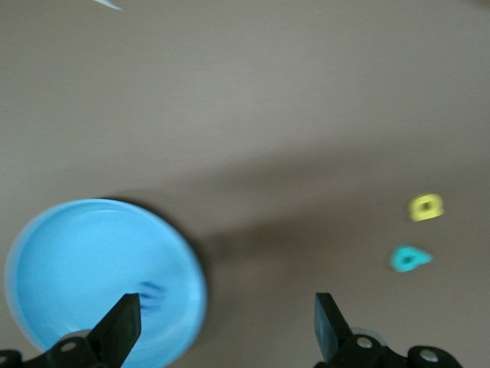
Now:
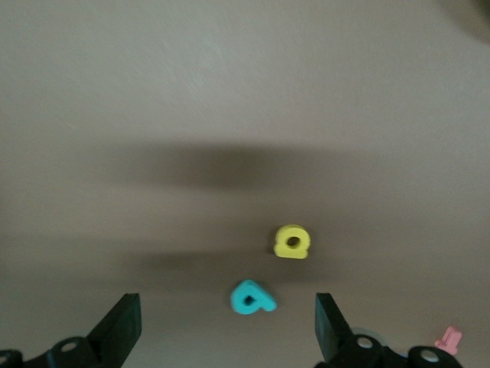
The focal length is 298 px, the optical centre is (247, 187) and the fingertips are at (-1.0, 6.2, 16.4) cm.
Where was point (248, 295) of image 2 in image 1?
[404, 256]
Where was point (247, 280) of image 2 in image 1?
[400, 246]
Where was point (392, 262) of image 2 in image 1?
out of view
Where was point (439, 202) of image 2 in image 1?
out of view
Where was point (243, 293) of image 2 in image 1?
[400, 256]
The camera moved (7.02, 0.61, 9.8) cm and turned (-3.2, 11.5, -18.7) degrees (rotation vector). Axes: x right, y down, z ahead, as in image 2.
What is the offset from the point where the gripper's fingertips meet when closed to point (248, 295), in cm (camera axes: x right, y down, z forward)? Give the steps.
In image 1: (404, 256)
Lens distortion: small
With the camera's turn undone = (404, 256) rotated by (3.2, -11.5, 18.7) degrees = (309, 268)
Shift in x = 309 − 248 = 61 px
Pixels from centre = 309 − 247 = 62 px
Depth = (focal length × move right − pixels from centre × move ahead) ÷ shift = (298 × 7.02 − 62 × 9.8) ÷ 61 = (2091.96 − 607.6) ÷ 61 = 1484.36 ÷ 61 = 24.3 cm
Right of the camera = (x − centre x) × depth ÷ focal length = (248 − 247) × 24.3 ÷ 298 = 0.1 cm
Down from the camera = (y − centre y) × depth ÷ focal length = (295 − 187) × 24.3 ÷ 298 = 8.8 cm
Offset = (right, down, depth) − fingertips = (0.1, 8.8, 24.3) − (-1.0, 6.2, 16.4) = (1.1, 2.6, 7.9) cm
Would closing now pinch that exact spot? no
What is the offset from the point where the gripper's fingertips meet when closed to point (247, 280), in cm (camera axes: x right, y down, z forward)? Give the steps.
In image 1: (400, 246)
Lens distortion: small
With the camera's turn undone = (400, 246) rotated by (3.2, -11.5, 18.7) degrees = (309, 258)
Shift in x = 309 − 247 = 62 px
Pixels from centre = 309 − 247 = 62 px
Depth = (focal length × move right − pixels from centre × move ahead) ÷ shift = (298 × 7.02 − 62 × 9.8) ÷ 62 = (2091.96 − 607.6) ÷ 62 = 1484.36 ÷ 62 = 23.9 cm
Right of the camera = (x − centre x) × depth ÷ focal length = (247 − 247) × 23.9 ÷ 298 = 0.0 cm
Down from the camera = (y − centre y) × depth ÷ focal length = (280 − 187) × 23.9 ÷ 298 = 7.5 cm
Offset = (right, down, depth) − fingertips = (0.0, 7.5, 23.9) − (-1.0, 6.2, 16.4) = (1.0, 1.3, 7.5) cm
Would closing now pinch that exact spot? no
